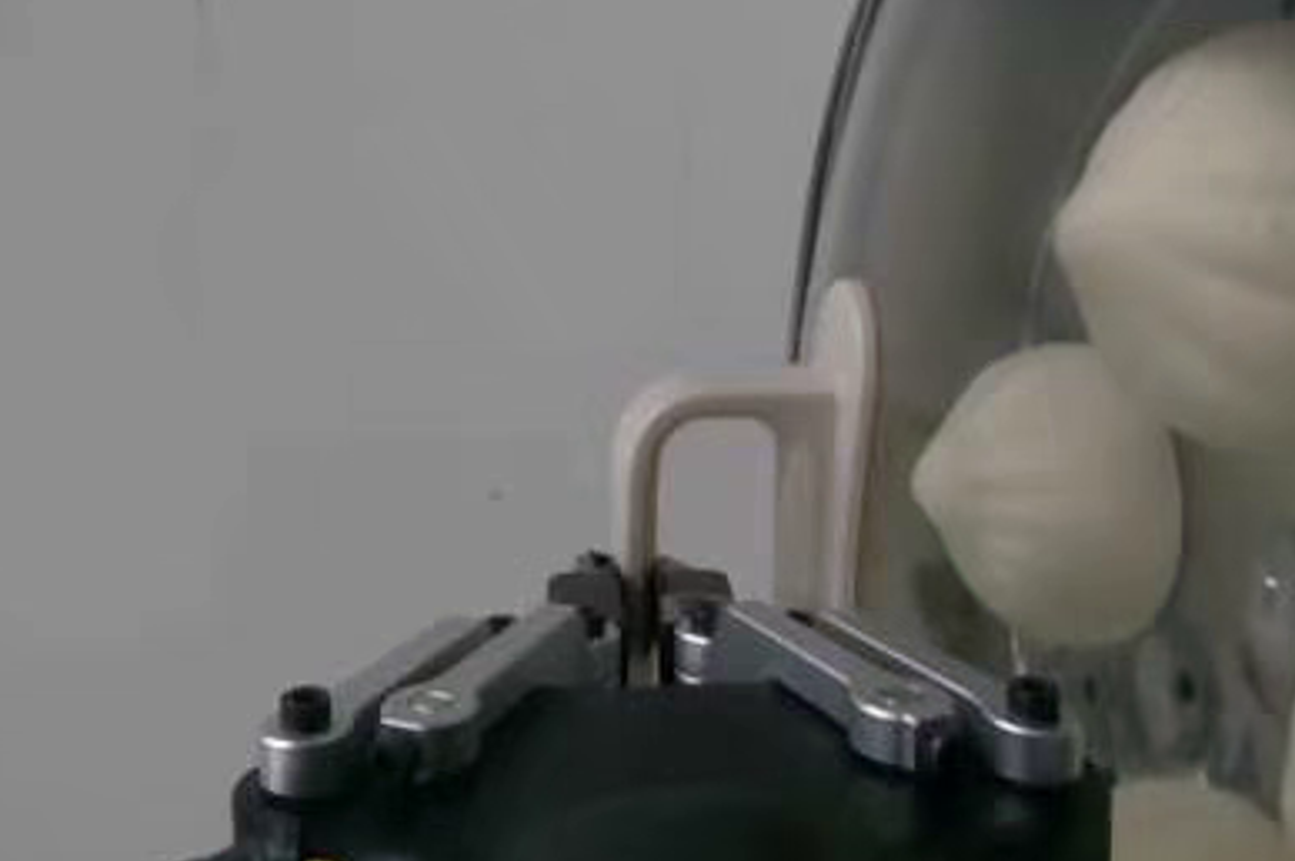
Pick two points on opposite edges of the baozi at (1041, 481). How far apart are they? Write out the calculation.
Real size ≈ 6.6 cm
Edges: (962, 394), (1157, 609)
Apparent size = √((1157 - 962)² + (609 - 394)²) = 290 px
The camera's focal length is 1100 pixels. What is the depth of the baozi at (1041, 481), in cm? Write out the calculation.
Distance from the camera = focal length × real size / apparent size = 1100 × 6.6 / 290 = 25.0 cm
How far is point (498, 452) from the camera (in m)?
0.517
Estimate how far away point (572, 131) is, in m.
0.499
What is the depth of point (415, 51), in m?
0.491
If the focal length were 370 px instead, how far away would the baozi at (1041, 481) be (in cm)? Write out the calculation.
Distance from the camera = focal length × real size / apparent size = 370 × 6.6 / 290 = 8.4 cm
